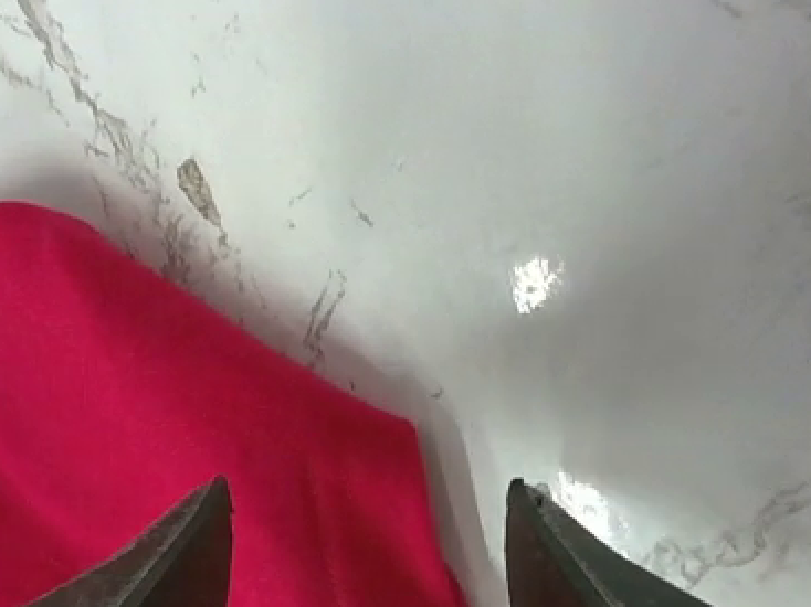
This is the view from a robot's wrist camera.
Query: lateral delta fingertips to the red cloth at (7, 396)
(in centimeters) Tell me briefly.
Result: 9.1 centimetres left, approximately.
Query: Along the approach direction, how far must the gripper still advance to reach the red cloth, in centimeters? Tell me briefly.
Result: 5.8 centimetres from the fingertips.
